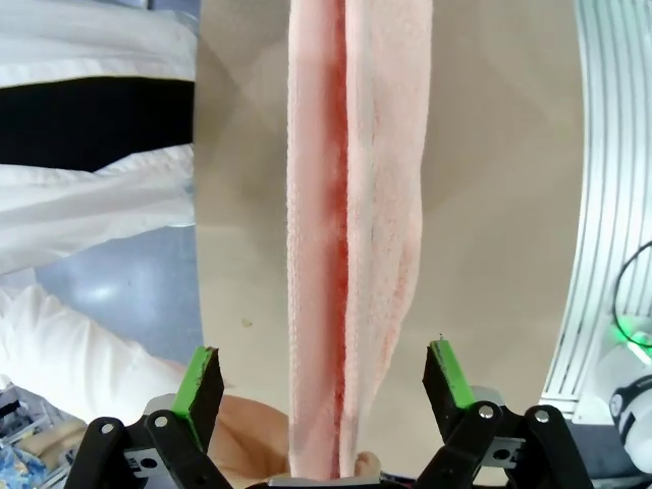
Depth estimate for the point at (140, 175), please.
Answer:
49.3 centimetres
How much further away from here is the point at (56, 274) than the point at (536, 76)?
Answer:
193.4 centimetres
How far from the camera would you say the point at (538, 280) is?
Answer:
43.6 centimetres
How far are the point at (536, 76) and the point at (82, 195) from each other?
Answer:
61.5 centimetres
Could you estimate how far the point at (636, 348) is from the camera?
Answer:
46.5 centimetres
what is distance of the point at (511, 113) to the camera
Answer:
40.6 centimetres
What's the z-distance of the point at (82, 195) from the camera?
Answer:
41.5 centimetres
Distance from the point at (636, 348) to the point at (538, 280)?
Answer:
29.8 centimetres
